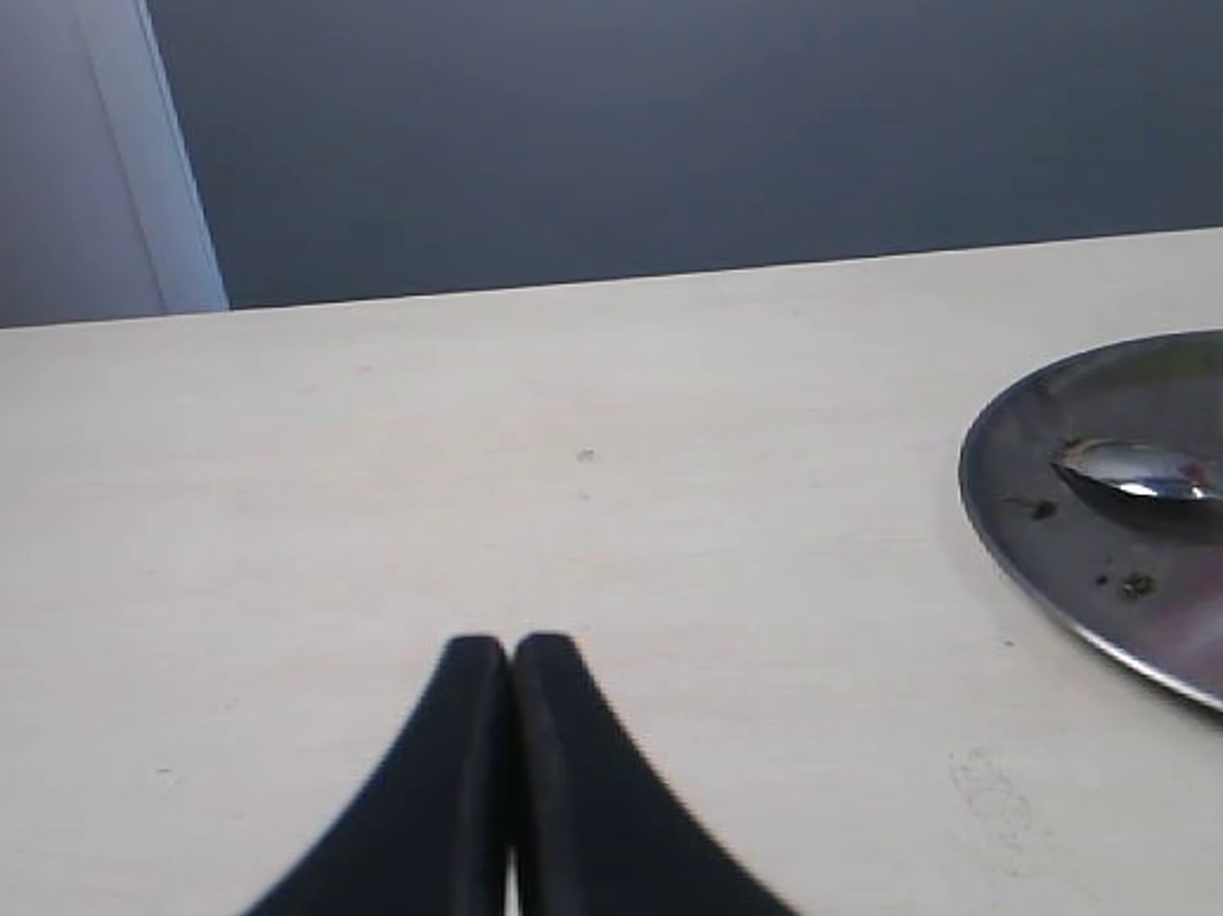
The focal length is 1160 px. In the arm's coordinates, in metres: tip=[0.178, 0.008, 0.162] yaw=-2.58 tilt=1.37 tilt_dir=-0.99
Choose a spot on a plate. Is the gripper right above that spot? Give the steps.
Plate: at (1065, 540)
Where the gripper would land: below the image
Offset right in the image ≈ 0.192 m
Offset up in the image ≈ 0.256 m
Image right, in the arm's axes = (cos(yaw), sin(yaw)) = (cos(-2.58), sin(-2.58)) = (-0.846, -0.533)
Image up, in the arm's axes = (-sin(yaw), cos(yaw)) = (0.533, -0.846)
Move = offset right × image right + offset up × image up = 0.192 × (-0.846, -0.533) + 0.256 × (0.533, -0.846) = (-0.026, -0.319) m
New position = tip + move = (0.178, 0.008) + (-0.026, -0.319) = (0.152, -0.311) m
Length of the move = √((-0.026)² + (-0.319)²) = 0.320 m
Lined up (within 0.02 m)? 0.320 ≥ 0.02, so no
